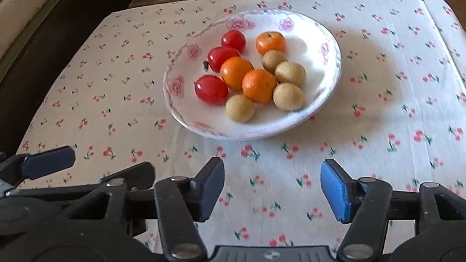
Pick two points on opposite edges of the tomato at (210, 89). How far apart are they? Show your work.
Actual size ≈ 2.8 cm
Edge pixels: (205, 101), (217, 76)
Size in the image = √((217 − 205)² + (101 − 76)²) = 28 px
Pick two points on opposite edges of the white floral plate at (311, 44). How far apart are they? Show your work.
Actual size ≈ 18.2 cm
Edge pixels: (163, 85), (341, 65)
Size in the image = √((341 − 163)² + (85 − 65)²) = 179 px
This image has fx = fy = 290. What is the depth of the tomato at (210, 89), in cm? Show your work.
Distance from the camera = focal length × actual size / size in the image = 290 × 2.8 / 28 = 29.0 cm
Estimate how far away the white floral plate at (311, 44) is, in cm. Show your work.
Distance from the camera = focal length × actual size / size in the image = 290 × 18.2 / 179 = 29.5 cm
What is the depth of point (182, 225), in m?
0.067
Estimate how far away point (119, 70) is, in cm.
36.9
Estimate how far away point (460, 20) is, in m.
0.711
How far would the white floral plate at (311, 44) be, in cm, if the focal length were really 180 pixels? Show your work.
Distance from the camera = focal length × actual size / size in the image = 180 × 18.2 / 179 = 18.3 cm
